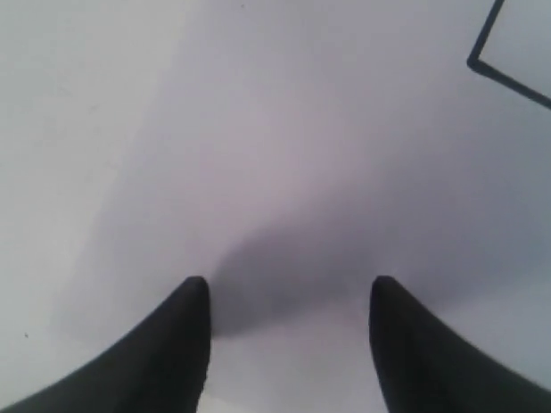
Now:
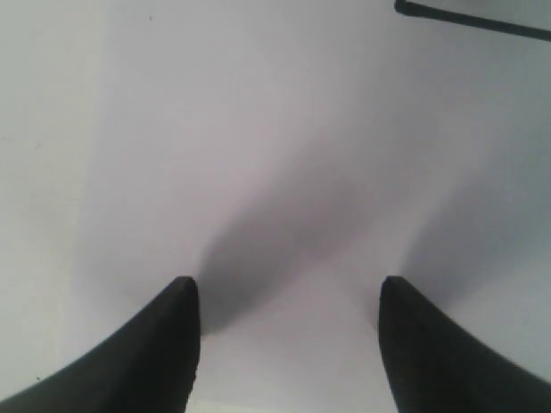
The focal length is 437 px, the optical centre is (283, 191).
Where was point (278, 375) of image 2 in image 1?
[271, 388]
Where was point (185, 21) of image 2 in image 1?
[274, 33]
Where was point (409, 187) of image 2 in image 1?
[438, 240]
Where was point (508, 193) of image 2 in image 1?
[524, 268]
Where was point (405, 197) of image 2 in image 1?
[432, 248]
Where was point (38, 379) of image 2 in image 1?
[35, 336]
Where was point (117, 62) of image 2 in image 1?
[200, 52]
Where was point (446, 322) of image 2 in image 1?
on the gripper
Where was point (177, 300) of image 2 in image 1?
on the gripper
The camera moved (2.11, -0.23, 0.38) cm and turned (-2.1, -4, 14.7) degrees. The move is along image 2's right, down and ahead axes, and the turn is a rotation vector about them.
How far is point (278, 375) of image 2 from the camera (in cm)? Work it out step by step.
Same point in image 1: (271, 388)
Lens distortion: small
Without the rotation = (271, 388) rotated by (2.1, 4, -14.7) degrees = (349, 363)
Disparity in x = 349 − 278 = 71 px
Pixels from centre = 349 − 283 = 66 px
Depth = (focal length × move right − pixels from centre × move ahead) / disparity = (437 × 2.11 − 66 × 0.38) / 71 = (922.07 − 25.08) / 71 = 896.99 / 71 = 12.6 cm
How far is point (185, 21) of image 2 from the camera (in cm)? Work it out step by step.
Same point in image 1: (274, 33)
Lens distortion: small
Without the rotation = (274, 33) rotated by (2.1, 4, -14.7) degrees = (262, 19)
Disparity in x = 262 − 185 = 77 px
Pixels from centre = 262 − 283 = -21 px
Depth = (focal length × move right − pixels from centre × move ahead) / disparity = (437 × 2.11 − (-21) × 0.38) / 77 = (922.07 − (-7.98)) / 77 = 930.05 / 77 = 12.1 cm
